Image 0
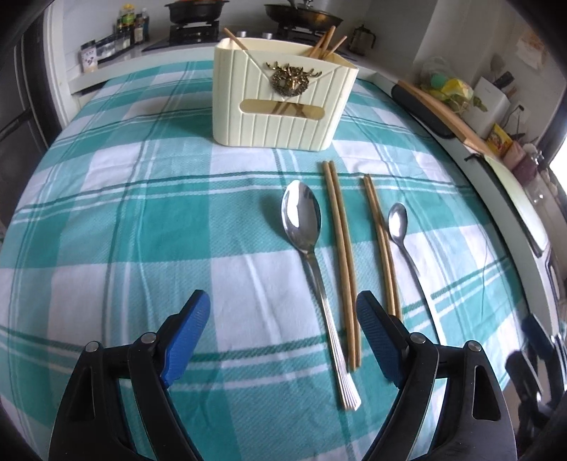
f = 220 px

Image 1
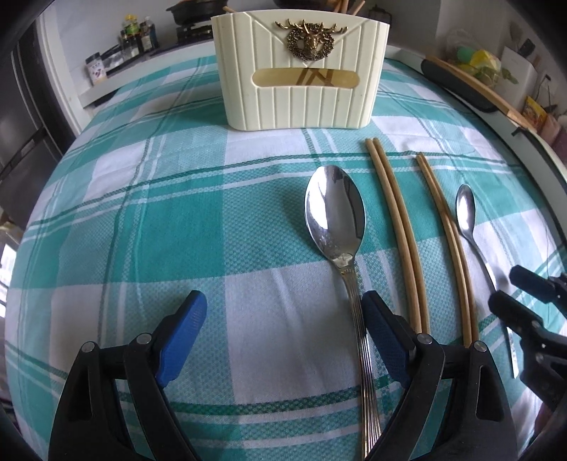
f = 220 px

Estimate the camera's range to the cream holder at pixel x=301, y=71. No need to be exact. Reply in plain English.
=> In camera coordinates, the cream holder at pixel x=301, y=71 has a depth of 15 cm.
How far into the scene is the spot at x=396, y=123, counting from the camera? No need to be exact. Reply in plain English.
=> From where the picture was taken, the spot at x=396, y=123 is about 22 cm away.
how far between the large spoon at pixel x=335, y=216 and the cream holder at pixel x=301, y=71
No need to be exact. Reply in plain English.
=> The distance from the large spoon at pixel x=335, y=216 to the cream holder at pixel x=301, y=71 is 13 cm.
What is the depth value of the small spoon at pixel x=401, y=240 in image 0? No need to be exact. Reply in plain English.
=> The camera is separated from the small spoon at pixel x=401, y=240 in image 0 by 22 cm.
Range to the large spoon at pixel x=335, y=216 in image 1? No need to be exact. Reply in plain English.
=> Along the camera's viewing axis, the large spoon at pixel x=335, y=216 in image 1 is 14 cm out.
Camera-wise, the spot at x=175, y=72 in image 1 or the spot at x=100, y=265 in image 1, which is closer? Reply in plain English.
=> The nearer to the camera, of the spot at x=175, y=72 in image 1 and the spot at x=100, y=265 in image 1, is the spot at x=100, y=265 in image 1.
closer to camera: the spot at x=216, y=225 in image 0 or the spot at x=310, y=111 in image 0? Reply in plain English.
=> Comparing how far the spot at x=216, y=225 in image 0 and the spot at x=310, y=111 in image 0 are from the camera, the nearer is the spot at x=216, y=225 in image 0.
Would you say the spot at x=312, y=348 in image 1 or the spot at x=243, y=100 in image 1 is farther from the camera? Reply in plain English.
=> Of the spot at x=312, y=348 in image 1 and the spot at x=243, y=100 in image 1, the camera is farther from the spot at x=243, y=100 in image 1.
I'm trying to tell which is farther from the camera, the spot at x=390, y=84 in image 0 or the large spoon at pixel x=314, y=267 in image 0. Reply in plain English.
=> Between the spot at x=390, y=84 in image 0 and the large spoon at pixel x=314, y=267 in image 0, the object deeper in the scene is the spot at x=390, y=84 in image 0.
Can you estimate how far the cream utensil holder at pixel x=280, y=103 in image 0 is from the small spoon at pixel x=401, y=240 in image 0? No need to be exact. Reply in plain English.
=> The cream utensil holder at pixel x=280, y=103 in image 0 lies at a distance from the small spoon at pixel x=401, y=240 in image 0 of about 20 cm.
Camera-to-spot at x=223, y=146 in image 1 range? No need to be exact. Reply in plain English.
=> The estimated depth of the spot at x=223, y=146 in image 1 from the camera is 19 cm.
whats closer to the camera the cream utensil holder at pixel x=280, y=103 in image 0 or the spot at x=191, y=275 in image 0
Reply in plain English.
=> Checking the cream utensil holder at pixel x=280, y=103 in image 0 against the spot at x=191, y=275 in image 0, the one with less depth is the spot at x=191, y=275 in image 0.
